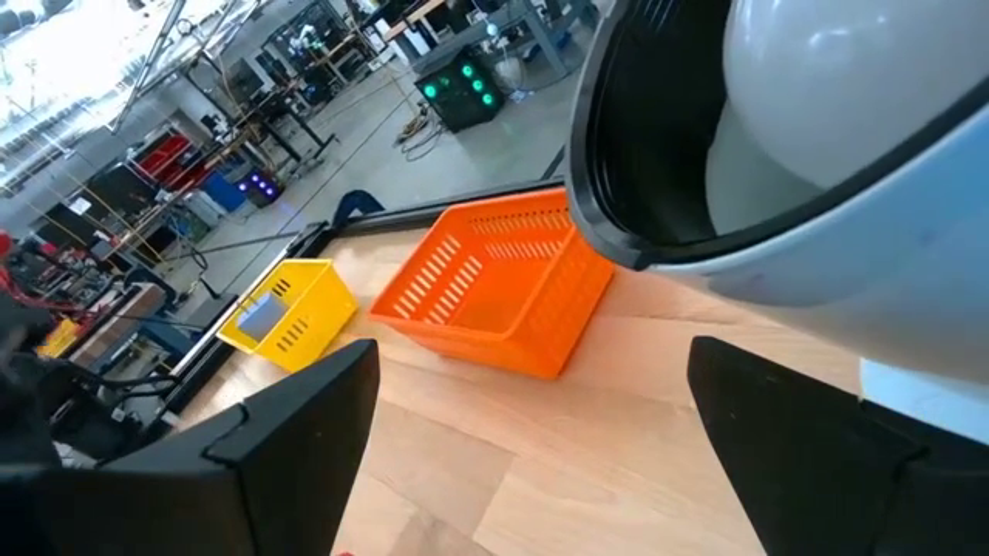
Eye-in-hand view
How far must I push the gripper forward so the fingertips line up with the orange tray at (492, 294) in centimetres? 25.1
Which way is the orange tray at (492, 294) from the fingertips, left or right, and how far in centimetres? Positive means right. -1.2
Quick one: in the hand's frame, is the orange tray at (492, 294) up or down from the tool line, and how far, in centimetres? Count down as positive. 9.0
